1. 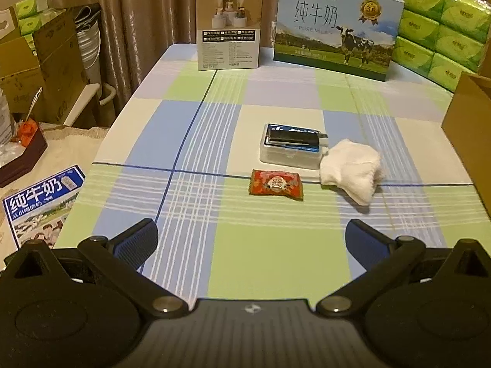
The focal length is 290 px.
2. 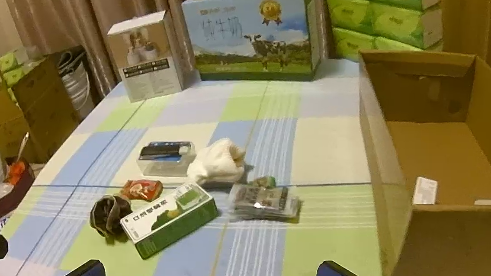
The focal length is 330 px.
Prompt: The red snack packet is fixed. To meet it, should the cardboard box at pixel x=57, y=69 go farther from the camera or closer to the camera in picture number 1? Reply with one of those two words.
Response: Closer.

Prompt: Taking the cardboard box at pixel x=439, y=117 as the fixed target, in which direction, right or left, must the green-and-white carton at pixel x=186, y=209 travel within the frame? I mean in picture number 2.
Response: Right.

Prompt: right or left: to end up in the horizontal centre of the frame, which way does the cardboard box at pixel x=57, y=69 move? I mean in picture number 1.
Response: Right.

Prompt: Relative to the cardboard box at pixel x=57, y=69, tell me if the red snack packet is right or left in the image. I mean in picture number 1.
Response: Right.

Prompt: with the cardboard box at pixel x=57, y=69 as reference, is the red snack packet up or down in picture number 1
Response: Down.

